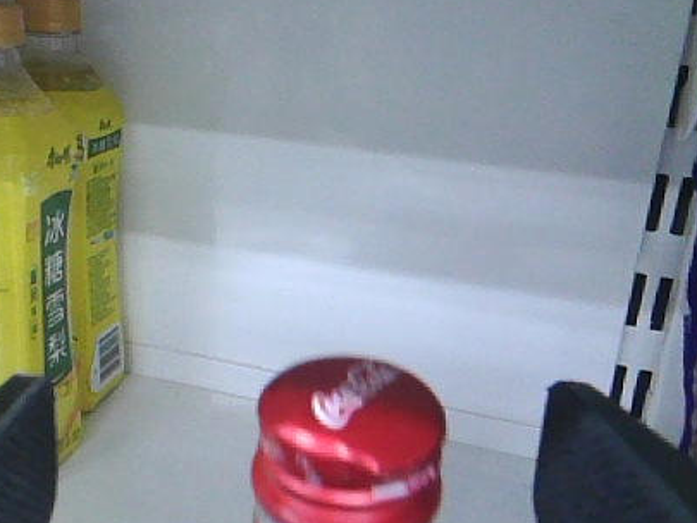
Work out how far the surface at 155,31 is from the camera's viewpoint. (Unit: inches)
16.9 in or so.
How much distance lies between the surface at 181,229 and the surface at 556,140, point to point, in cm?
It comes to 20.3 cm.
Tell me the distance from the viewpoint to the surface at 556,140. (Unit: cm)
40.1 cm.
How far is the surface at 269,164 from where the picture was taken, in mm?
The depth is 440 mm.
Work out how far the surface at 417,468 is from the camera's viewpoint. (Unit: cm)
11.8 cm or so.
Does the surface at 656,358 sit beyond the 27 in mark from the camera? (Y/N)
N
